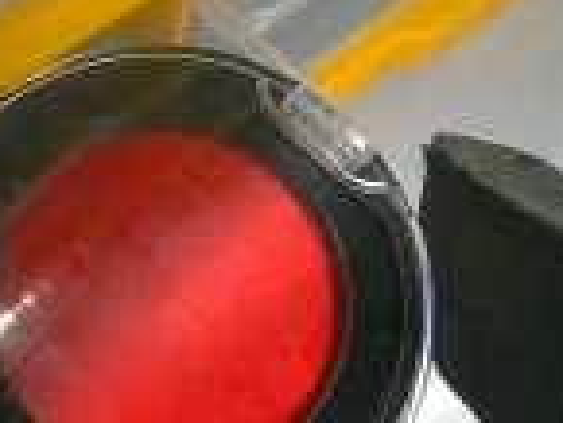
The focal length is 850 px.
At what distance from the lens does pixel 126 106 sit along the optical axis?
9.0 cm

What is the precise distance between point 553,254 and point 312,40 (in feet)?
0.541

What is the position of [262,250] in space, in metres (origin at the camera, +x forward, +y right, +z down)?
(0.090, -0.002, 0.004)

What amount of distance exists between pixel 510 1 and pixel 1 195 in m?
0.275

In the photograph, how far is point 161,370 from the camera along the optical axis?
8.4cm

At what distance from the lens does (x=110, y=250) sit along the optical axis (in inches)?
3.40

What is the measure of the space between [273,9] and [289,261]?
90 mm

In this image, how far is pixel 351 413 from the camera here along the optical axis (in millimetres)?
87

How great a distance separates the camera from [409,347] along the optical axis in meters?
0.090

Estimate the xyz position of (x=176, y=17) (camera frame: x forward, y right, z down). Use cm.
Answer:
(16.3, -2.1, -3.7)

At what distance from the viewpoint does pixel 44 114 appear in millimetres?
88

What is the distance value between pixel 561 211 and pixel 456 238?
0.016 m

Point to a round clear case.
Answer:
[165, 312]

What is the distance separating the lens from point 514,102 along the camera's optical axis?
1.000 feet

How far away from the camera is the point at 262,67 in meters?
0.095
